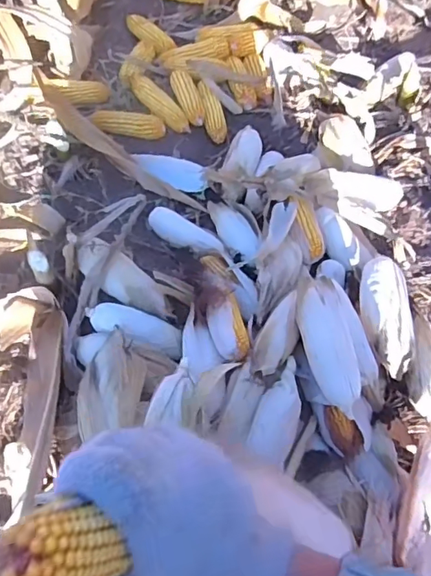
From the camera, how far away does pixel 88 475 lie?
26.8 centimetres

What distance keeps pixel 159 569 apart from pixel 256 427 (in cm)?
48.0

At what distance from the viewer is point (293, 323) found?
2.678ft

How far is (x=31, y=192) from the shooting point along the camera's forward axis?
1051mm

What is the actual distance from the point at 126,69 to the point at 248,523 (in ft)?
3.818

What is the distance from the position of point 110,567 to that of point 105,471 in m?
0.053

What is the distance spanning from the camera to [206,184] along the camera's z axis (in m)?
1.070

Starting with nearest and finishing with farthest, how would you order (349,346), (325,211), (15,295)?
(349,346) < (15,295) < (325,211)

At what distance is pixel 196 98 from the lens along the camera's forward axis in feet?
4.019

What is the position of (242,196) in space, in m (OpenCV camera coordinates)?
(0.055, -0.184, 1.048)

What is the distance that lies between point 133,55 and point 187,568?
1.245 m

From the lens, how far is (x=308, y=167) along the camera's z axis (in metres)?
1.053

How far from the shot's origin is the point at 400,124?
121.1 centimetres

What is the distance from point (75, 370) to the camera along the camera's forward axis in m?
0.814

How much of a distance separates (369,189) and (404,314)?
323mm

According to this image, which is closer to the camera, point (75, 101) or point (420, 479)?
point (420, 479)

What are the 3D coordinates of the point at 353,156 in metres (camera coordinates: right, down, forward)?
(0.294, -0.277, 1.105)

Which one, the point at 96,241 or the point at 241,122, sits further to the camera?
the point at 241,122

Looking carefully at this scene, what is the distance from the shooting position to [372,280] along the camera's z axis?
877 mm

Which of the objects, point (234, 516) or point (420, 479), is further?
point (420, 479)

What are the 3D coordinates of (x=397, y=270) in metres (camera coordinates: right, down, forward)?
(0.322, -0.030, 0.905)

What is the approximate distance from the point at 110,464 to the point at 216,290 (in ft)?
1.965

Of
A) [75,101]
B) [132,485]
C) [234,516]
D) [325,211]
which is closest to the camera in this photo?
[132,485]
